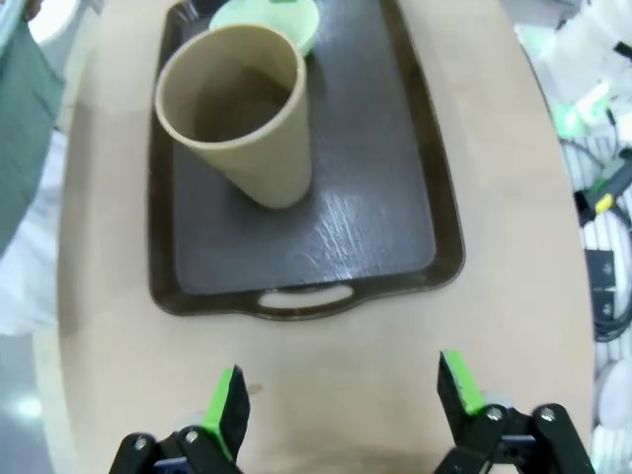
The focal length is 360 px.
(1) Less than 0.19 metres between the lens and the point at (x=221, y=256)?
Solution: no
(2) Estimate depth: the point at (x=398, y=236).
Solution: ~0.320 metres
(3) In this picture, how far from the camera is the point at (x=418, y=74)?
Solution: ~0.328 metres
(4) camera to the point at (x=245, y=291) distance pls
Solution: ~0.322 metres
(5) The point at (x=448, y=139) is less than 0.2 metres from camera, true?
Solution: no
